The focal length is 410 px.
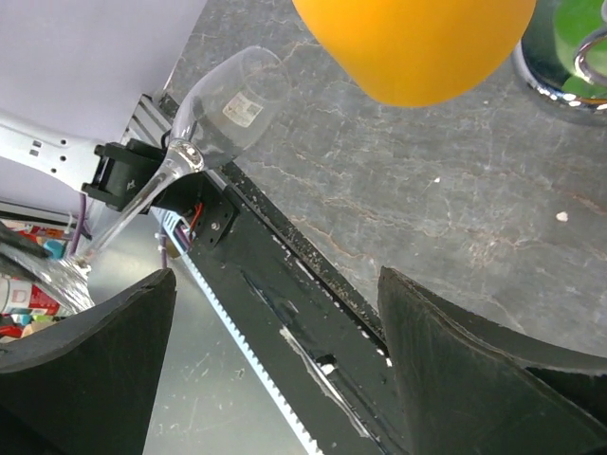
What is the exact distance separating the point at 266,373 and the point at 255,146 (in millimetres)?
277

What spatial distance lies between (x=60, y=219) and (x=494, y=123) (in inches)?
30.81

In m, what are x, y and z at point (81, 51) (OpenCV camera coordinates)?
(-0.376, -0.298, 0.667)

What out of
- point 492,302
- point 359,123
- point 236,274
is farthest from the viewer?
point 236,274

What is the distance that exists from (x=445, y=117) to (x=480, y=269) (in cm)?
13.7

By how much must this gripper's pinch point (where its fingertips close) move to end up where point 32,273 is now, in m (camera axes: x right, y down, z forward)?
(-0.127, 0.006, 0.049)

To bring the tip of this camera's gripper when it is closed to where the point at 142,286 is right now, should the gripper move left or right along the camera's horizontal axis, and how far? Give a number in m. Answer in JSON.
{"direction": "left", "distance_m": 0.037}

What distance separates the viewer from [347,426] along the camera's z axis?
0.368 meters

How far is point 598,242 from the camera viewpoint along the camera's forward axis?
0.282 metres

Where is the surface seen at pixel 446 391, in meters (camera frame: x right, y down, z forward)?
(0.031, 0.036, 0.090)

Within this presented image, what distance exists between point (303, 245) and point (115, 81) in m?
0.528

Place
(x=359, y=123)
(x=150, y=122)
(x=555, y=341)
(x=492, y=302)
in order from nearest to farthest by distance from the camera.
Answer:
(x=555, y=341)
(x=492, y=302)
(x=359, y=123)
(x=150, y=122)

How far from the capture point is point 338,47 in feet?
0.514

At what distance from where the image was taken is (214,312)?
51.3 cm

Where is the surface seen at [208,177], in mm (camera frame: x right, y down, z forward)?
(-134, -70, 569)

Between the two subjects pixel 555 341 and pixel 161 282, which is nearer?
pixel 161 282

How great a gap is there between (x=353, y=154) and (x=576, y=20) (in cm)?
20.2

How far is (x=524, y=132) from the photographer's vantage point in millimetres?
324

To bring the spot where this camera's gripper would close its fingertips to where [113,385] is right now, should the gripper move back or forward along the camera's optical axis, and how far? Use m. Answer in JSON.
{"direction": "back", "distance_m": 0.058}

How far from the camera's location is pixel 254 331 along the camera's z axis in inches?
18.17

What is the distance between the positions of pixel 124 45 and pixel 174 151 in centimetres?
56.8

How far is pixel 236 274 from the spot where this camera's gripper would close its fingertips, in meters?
0.358

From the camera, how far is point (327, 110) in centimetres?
45.8

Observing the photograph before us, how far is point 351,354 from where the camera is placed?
1.250ft

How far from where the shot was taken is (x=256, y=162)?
0.520 meters

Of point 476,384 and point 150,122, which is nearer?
point 476,384

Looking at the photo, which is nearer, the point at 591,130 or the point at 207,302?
the point at 591,130
